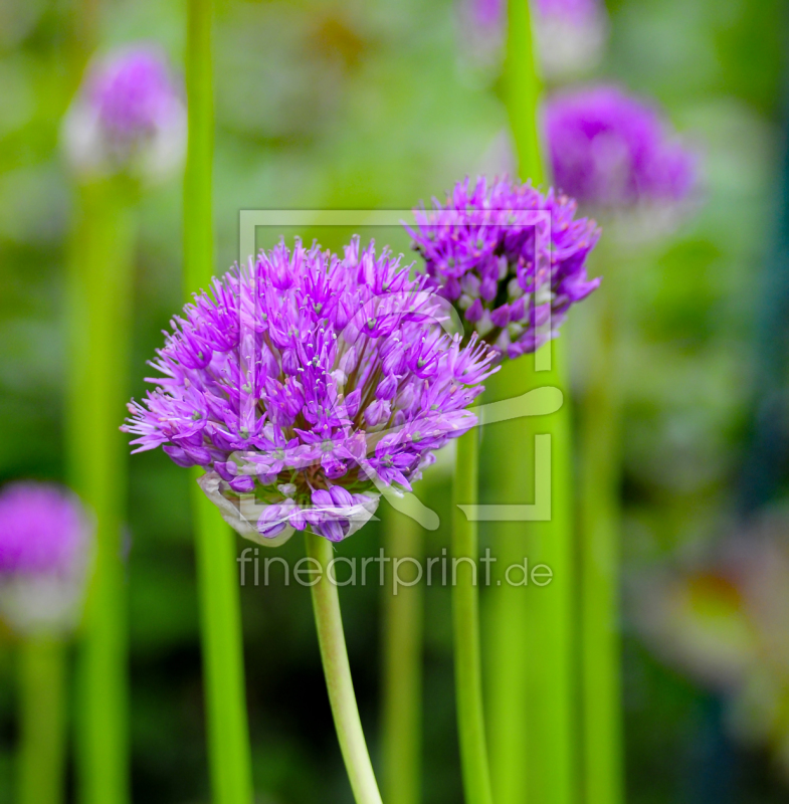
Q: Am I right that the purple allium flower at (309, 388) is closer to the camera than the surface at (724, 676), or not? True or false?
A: True.
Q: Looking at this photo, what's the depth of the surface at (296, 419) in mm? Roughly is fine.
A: I'd say 288 mm.
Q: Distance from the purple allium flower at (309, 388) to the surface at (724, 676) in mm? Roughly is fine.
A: Approximately 218 mm.
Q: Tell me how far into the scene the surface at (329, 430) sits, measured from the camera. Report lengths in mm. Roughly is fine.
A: Roughly 285 mm from the viewpoint.
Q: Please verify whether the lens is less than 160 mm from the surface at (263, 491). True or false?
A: False.
